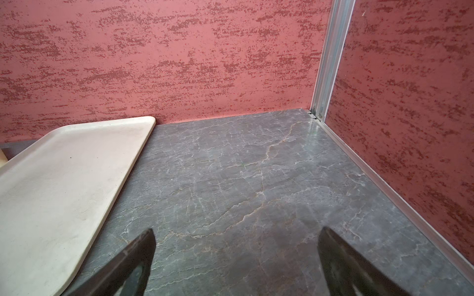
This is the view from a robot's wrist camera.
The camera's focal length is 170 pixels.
Determine whether the beige tray at (63, 180) is positioned to the right of the gripper in the frame. True or false?
False
How far away along the pointing direction is the beige tray at (63, 180) from the gripper fingertips?
~7 in
